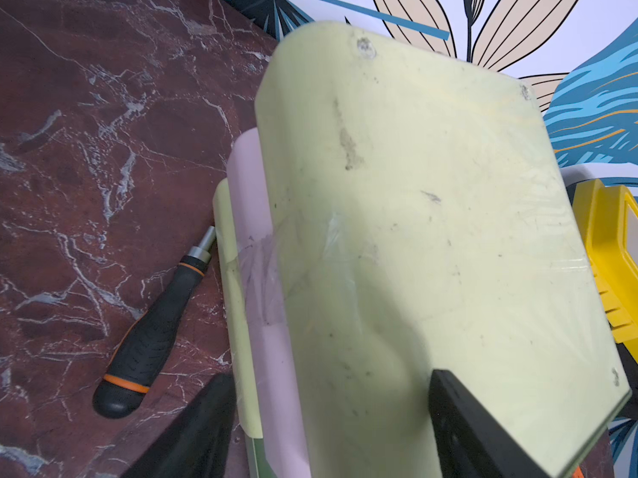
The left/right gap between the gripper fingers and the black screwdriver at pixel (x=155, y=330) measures 138 mm to the left.
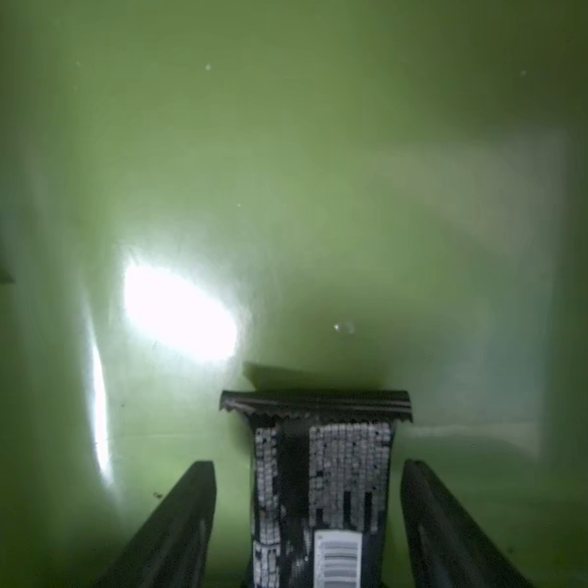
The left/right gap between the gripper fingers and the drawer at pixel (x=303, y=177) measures 2 mm to the left.
